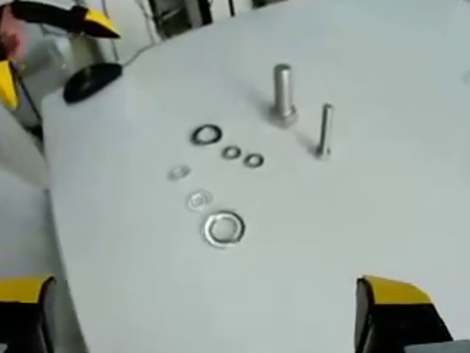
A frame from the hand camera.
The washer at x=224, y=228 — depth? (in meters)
0.24 m

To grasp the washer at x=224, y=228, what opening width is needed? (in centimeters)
3 cm

